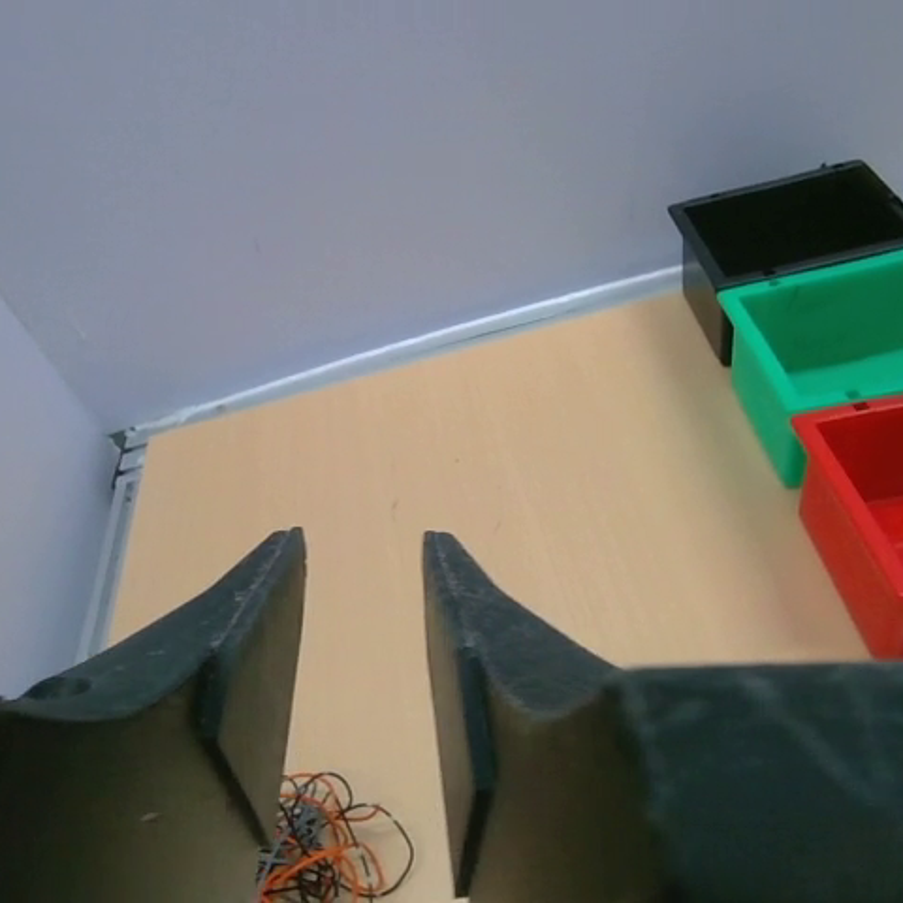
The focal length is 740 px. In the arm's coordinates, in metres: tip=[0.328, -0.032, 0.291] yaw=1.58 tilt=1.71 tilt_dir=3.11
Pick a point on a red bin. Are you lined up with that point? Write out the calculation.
Red bin: pixel (894, 499)
Spot straight below the gripper: below the picture
Gap right in the picture ≈ 0.240 m
Gap up in the picture ≈ 0.199 m
Picture right, in the arm's axes = (cos(yaw), sin(yaw)) = (cos(1.58), sin(1.58)) = (-0.009, 1.000)
Picture up, in the arm's axes = (-sin(yaw), cos(yaw)) = (-1.000, -0.009)
Move = gap right × picture right + gap up × picture up = 0.240 × (-0.009, 1.000) + 0.199 × (-1.000, -0.009) = (-0.201, 0.238) m
Goal = tip + move = (0.328, -0.032) + (-0.201, 0.238) = (0.127, 0.206) m
Length of the move = √((-0.201)² + 0.238²) = 0.312 m
Lined up (within 0.02 m)? 0.312 ≥ 0.02, so no
